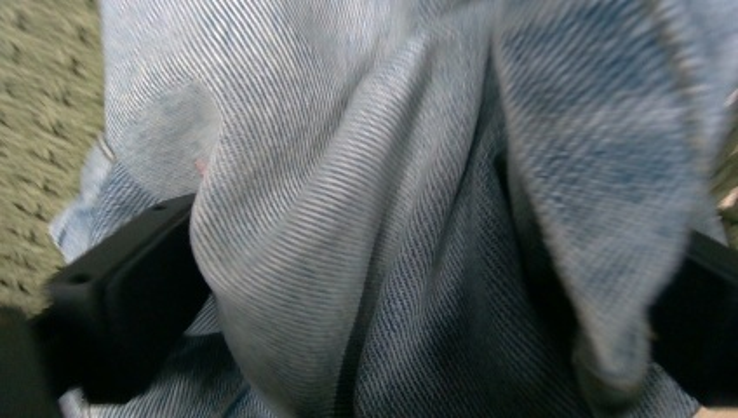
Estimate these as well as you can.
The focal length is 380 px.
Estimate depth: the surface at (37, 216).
~16.1 cm
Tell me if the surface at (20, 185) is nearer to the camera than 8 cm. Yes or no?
no
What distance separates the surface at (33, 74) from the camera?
~14.5 cm
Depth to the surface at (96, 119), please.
~15.0 cm
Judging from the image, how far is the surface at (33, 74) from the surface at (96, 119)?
~2.7 cm
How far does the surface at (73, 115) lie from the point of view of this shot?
~14.9 cm
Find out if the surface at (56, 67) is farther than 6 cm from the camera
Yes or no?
yes
